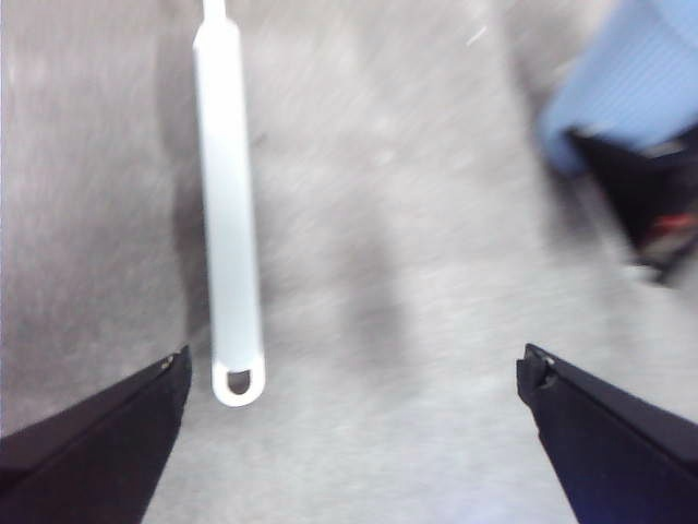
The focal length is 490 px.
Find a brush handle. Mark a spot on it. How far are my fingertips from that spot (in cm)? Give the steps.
Where the fingertips would meet: at (356, 362), depth ≈ 13.3 cm
Brush handle: at (230, 218), depth ≈ 21.2 cm
Ahead = object depth - fingertip depth = 21.2 - 13.3 = 7.9 cm
Right of the fingertips ≈ -5.4 cm
Down from the fingertips ≈ -4.6 cm
Total distance = √(ahead² + right² + down²) = √(7.9² + (-5.4)² + (-4.6)²) = 10.6 cm
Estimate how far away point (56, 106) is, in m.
0.212
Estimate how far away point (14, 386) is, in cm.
17.8
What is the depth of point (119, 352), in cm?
19.4
